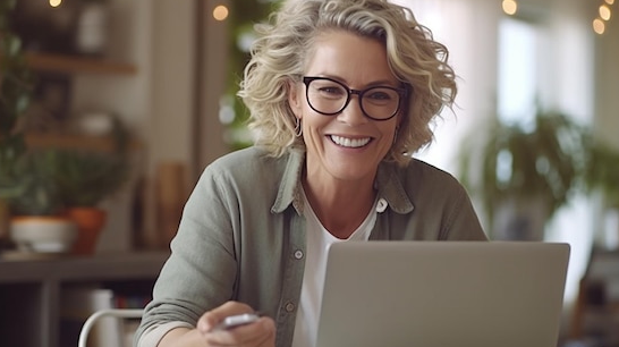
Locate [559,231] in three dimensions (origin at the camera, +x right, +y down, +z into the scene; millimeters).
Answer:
(1812, 423, 11625)

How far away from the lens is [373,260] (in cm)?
220

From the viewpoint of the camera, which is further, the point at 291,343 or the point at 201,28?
the point at 201,28

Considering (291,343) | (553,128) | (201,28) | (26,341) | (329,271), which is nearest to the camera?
(329,271)

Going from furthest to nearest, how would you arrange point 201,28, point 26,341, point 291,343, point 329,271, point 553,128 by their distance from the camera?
1. point 553,128
2. point 201,28
3. point 26,341
4. point 291,343
5. point 329,271

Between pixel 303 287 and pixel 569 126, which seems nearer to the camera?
pixel 303 287

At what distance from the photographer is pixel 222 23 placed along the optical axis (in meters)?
7.54

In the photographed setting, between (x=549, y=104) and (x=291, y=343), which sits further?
(x=549, y=104)

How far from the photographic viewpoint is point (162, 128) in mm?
7152

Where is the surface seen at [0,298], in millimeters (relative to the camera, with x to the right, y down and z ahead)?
(-888, 360, 4608)

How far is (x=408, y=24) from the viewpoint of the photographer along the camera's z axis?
308cm

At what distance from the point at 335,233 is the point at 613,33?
9586mm

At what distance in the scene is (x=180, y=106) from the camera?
7.25 meters

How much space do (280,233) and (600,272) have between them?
8463 mm

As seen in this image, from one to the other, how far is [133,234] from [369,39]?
390cm

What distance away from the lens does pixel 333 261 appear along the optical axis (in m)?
2.16

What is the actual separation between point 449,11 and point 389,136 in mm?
6943

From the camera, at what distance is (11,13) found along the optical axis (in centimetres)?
639

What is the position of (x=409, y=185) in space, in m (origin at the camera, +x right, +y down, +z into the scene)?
(0.21, 0.02, 3.29)

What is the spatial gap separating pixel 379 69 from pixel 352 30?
95 millimetres

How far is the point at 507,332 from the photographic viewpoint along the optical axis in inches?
94.1

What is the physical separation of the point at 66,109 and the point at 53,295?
7.51 ft

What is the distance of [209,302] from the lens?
2.83m
